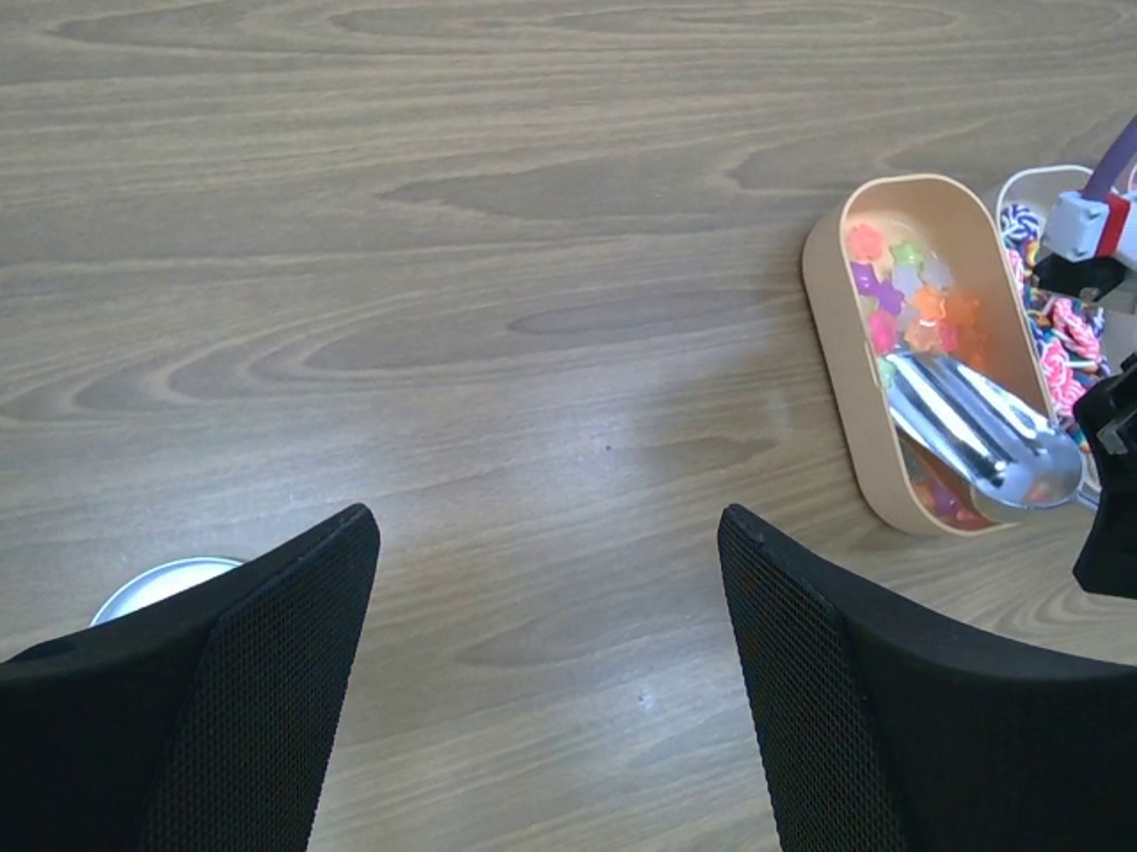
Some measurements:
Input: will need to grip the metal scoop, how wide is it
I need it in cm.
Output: 5 cm
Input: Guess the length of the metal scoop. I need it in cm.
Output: 10 cm
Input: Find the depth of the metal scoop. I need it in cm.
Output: 31 cm
